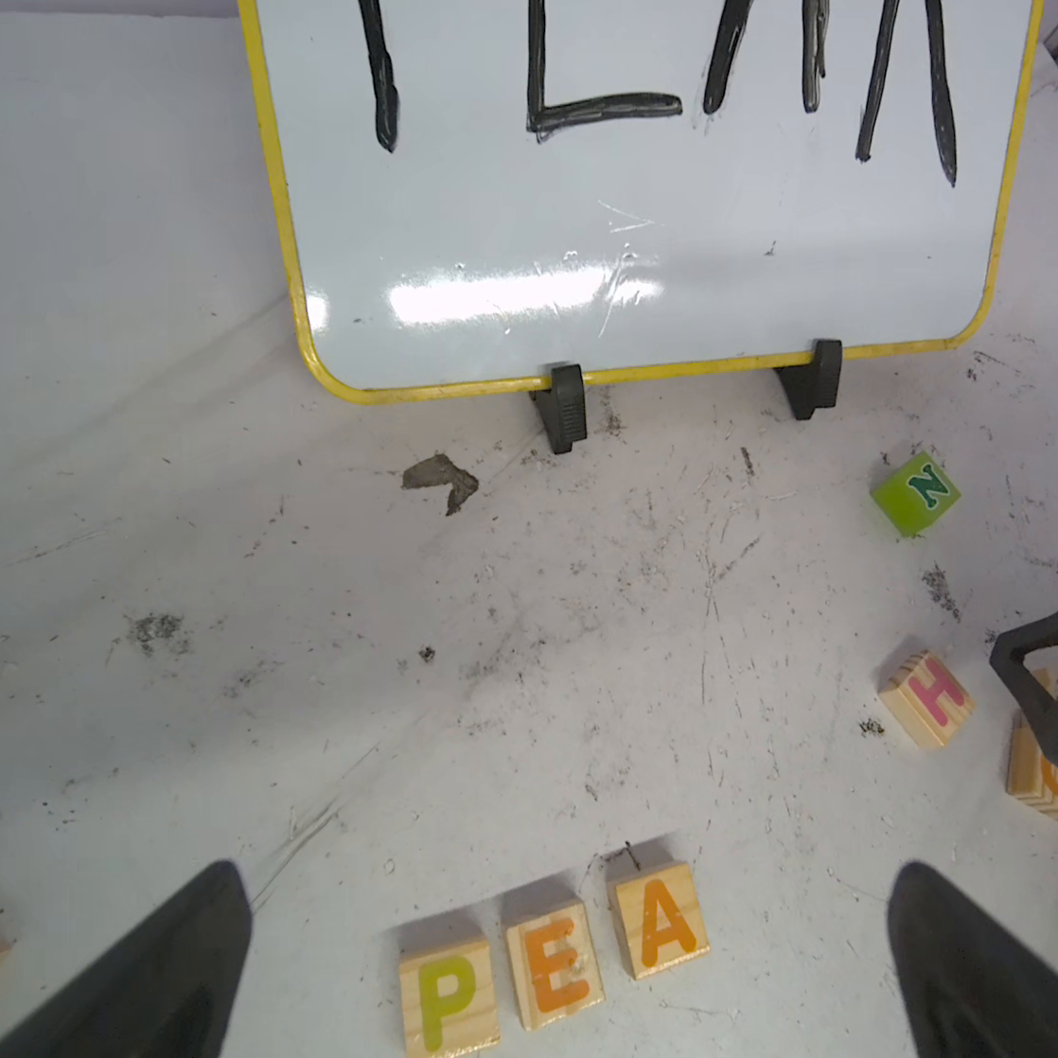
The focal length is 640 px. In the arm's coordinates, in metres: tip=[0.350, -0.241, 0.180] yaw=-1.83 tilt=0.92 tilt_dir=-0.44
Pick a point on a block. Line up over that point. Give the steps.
Block: at (659, 916)
Where the gripper would land: (479, 869)
Gap right in the picture ≈ 0.065 m
Gap up in the picture ≈ -0.015 m
Picture right, in the arm's axes = (cos(yaw), sin(yaw)) = (cos(-1.83), sin(-1.83)) = (-0.256, -0.967)
Picture up, in the arm's axes = (-sin(yaw), cos(yaw)) = (0.967, -0.256)
Move = gap right * picture right + gap up * picture up = 0.065 * (-0.256, -0.967) + (-0.015) * (0.967, -0.256) = (-0.031, -0.059) m
Goal = tip + move = (0.350, -0.241) + (-0.031, -0.059) = (0.319, -0.300) m
Length of the move = sqrt((-0.031)^2 + (-0.059)^2) = 0.067 m
Lined up to begin with (within 0.02 m)? 0.067 >= 0.02, so no
